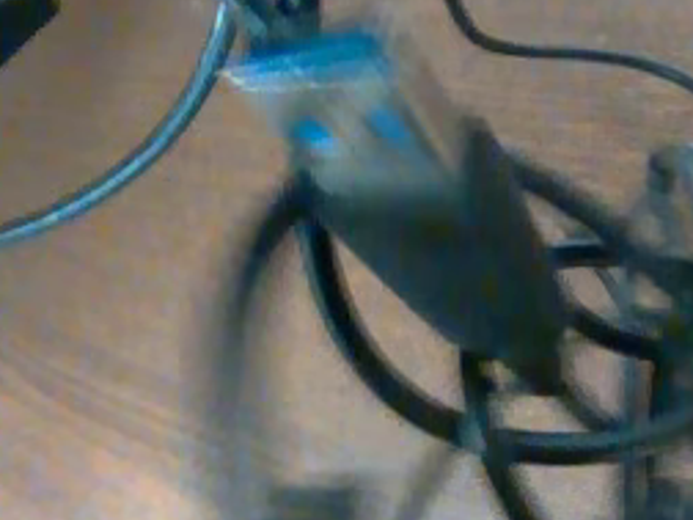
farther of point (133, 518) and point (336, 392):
Point (133, 518).
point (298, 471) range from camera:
16.2 inches.
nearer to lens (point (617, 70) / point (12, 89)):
Point (617, 70).
